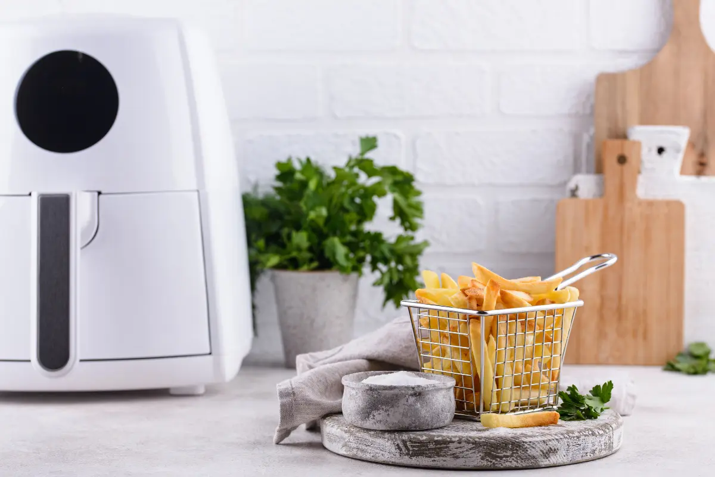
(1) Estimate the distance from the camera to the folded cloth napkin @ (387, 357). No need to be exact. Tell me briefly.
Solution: About 976 millimeters.
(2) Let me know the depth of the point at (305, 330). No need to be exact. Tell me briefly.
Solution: Approximately 1198 millimeters.
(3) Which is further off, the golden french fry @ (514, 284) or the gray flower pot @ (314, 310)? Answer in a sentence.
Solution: I think the gray flower pot.
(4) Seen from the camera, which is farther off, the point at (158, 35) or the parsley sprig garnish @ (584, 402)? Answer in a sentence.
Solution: That's the point at (158, 35).
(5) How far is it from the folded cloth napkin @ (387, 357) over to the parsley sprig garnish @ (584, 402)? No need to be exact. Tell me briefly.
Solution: Looks like 169 millimeters.
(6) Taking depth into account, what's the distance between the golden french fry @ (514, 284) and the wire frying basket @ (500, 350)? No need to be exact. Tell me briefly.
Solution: Roughly 49 millimeters in a straight line.
